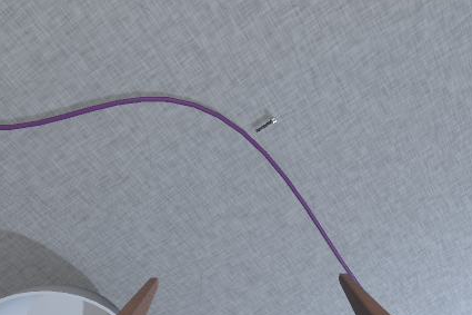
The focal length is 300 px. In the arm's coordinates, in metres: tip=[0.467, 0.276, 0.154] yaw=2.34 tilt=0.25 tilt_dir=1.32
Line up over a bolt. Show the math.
Bolt: pixel (272, 120)
Where the gripper would land: (225, 176)
Offset right in the image ≈ 0.039 m
Offset up in the image ≈ 0.046 m
Image right, in the arm's axes = (cos(yaw), sin(yaw)) = (cos(2.34), sin(2.34)) = (-0.696, 0.718)
Image up, in the arm's axes = (-sin(yaw), cos(yaw)) = (-0.718, -0.696)
Move = offset right * image right + offset up * image up = 0.039 * (-0.696, 0.718) + 0.046 * (-0.718, -0.696) = (-0.060, -0.004) m
Goal = tip + move = (0.467, 0.276) + (-0.060, -0.004) = (0.407, 0.272) m
Distance to move = sqrt((-0.060)^2 + (-0.004)^2) = 0.060 m
Lined up before moving (within 0.02 m)? 0.060 >= 0.02, so no
